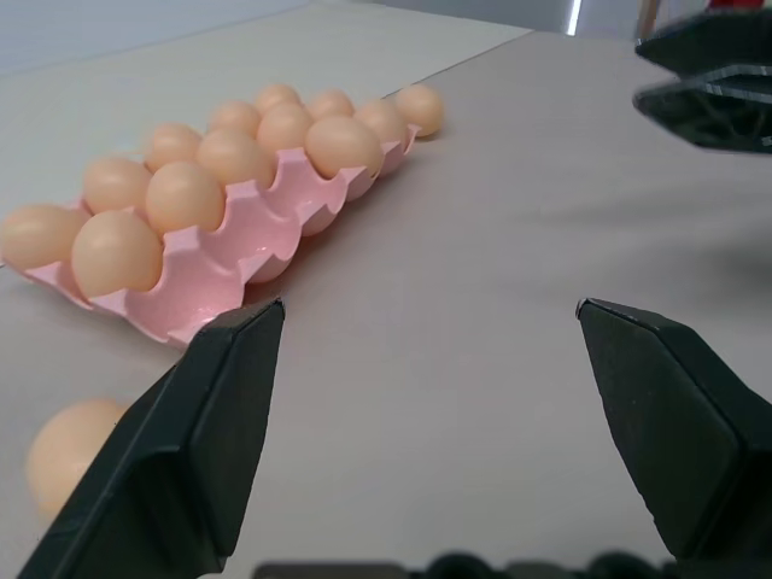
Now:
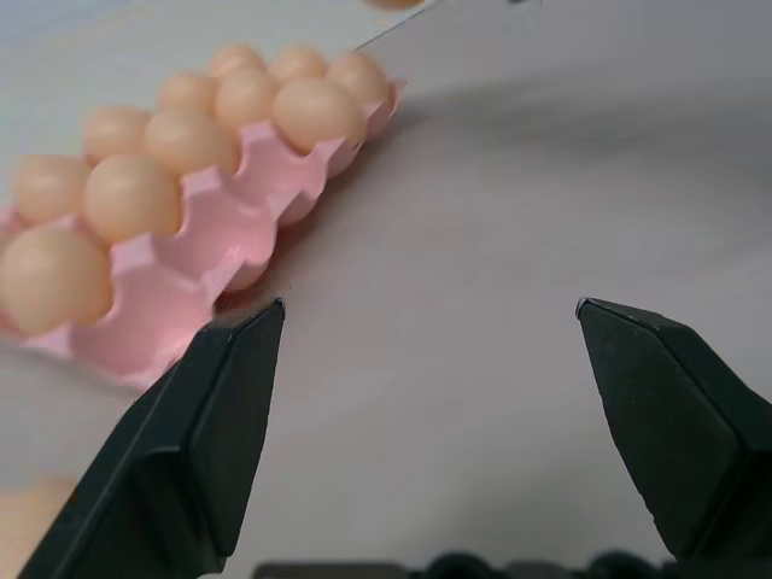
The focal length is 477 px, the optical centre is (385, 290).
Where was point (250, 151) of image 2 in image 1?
[283, 170]
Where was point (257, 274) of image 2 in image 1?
[280, 269]
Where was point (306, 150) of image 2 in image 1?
[330, 174]
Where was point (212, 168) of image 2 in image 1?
[251, 181]
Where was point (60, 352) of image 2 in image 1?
[117, 311]
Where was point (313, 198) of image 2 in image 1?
[333, 213]
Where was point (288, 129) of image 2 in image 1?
[317, 156]
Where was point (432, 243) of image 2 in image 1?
[430, 259]
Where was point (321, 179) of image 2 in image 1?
[342, 198]
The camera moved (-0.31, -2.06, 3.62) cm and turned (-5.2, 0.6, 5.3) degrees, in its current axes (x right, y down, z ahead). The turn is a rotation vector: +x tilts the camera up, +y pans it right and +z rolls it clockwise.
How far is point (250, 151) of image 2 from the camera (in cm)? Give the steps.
Match in image 1: (283, 170)
Lens distortion: small
With the camera's turn undone = (283, 170) rotated by (5.2, -0.6, -5.3) degrees = (262, 133)
Shift in y = 133 - 151 = -18 px
Pixels from centre = 133 - 290 = -157 px
Depth = (focal length * move down - pixels from centre * move ahead) / shift = (477 * (-2.06) - (-157) * 3.62) / (-18) = (-982.62 - (-568.34)) / (-18) = -414.28 / (-18) = 23.0 cm
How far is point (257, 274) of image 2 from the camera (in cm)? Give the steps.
Match in image 1: (280, 269)
Lens distortion: small
With the camera's turn undone = (280, 269) rotated by (5.2, -0.6, -5.3) degrees = (270, 235)
Shift in y = 235 - 274 = -39 px
Pixels from centre = 235 - 290 = -55 px
Depth = (focal length * move down - pixels from centre * move ahead) / shift = (477 * (-2.06) - (-55) * 3.62) / (-39) = (-982.62 - (-199.1)) / (-39) = -783.52 / (-39) = 20.1 cm
